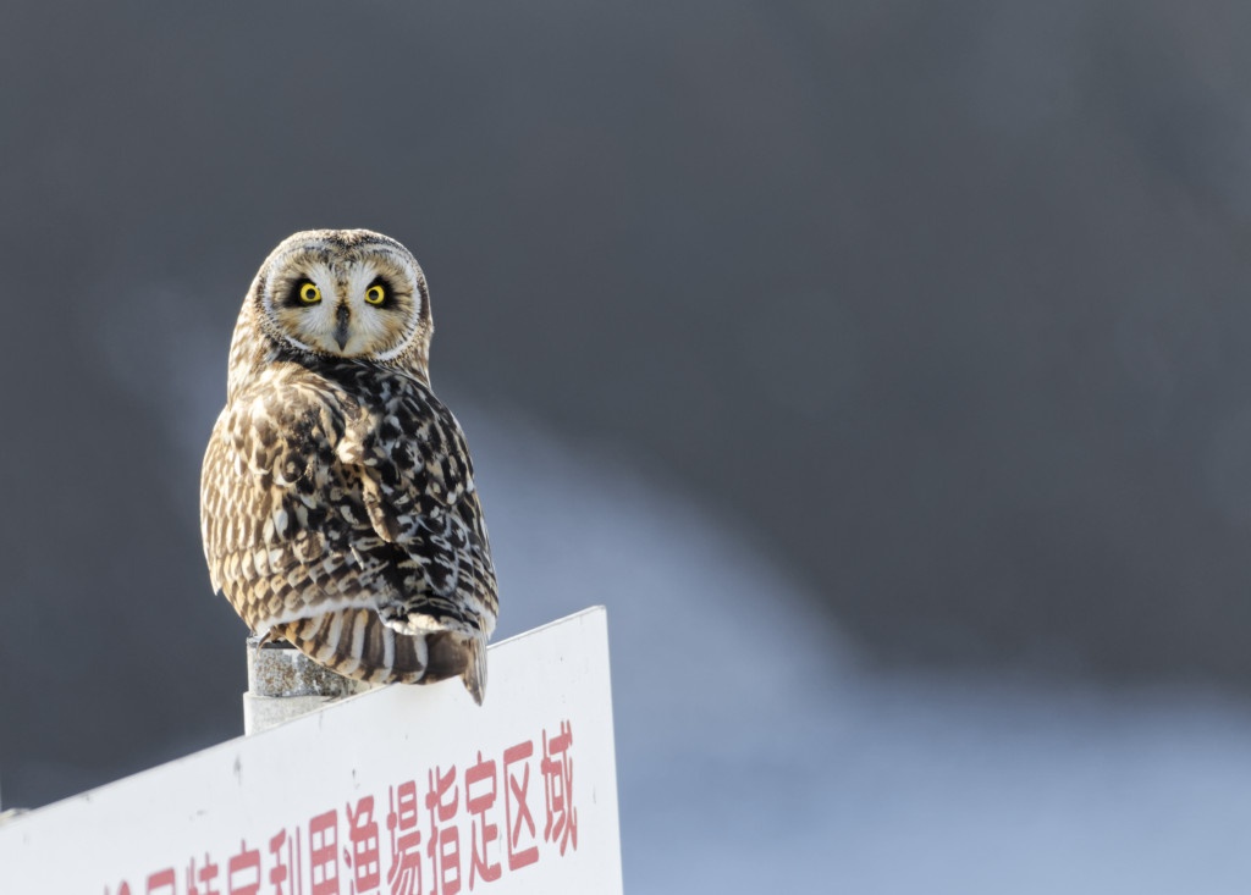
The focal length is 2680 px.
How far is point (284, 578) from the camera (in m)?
1.405
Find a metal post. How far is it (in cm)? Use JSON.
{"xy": [288, 685], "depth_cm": 137.3}
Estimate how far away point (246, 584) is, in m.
1.443
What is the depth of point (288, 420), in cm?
147.6
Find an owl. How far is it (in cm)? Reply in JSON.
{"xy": [347, 470], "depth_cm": 144.3}
